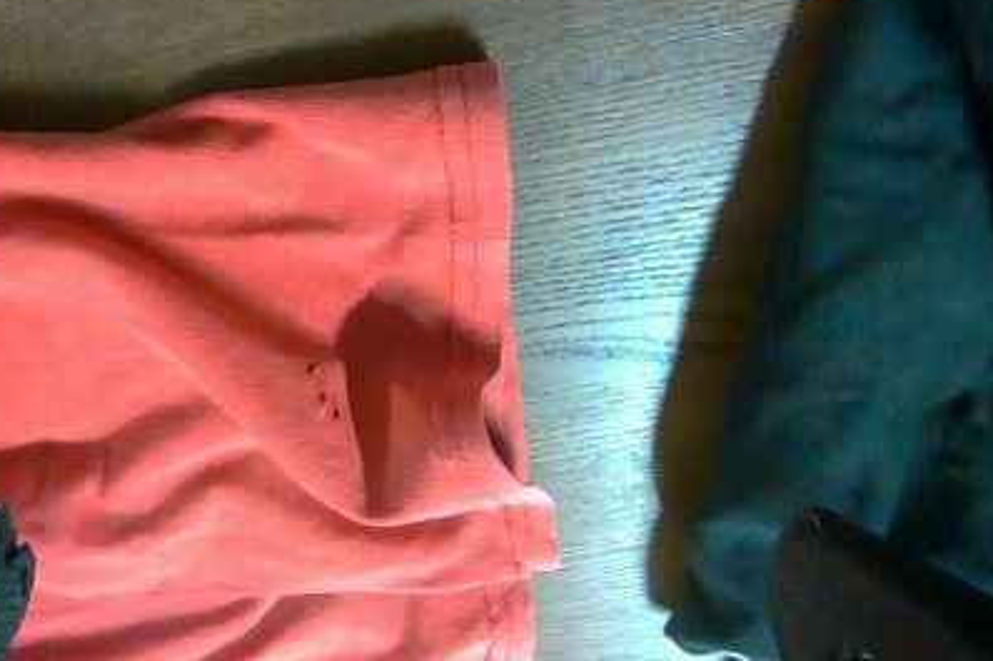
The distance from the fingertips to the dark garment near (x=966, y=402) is 18.9 cm.
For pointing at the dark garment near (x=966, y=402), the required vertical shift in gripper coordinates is down.
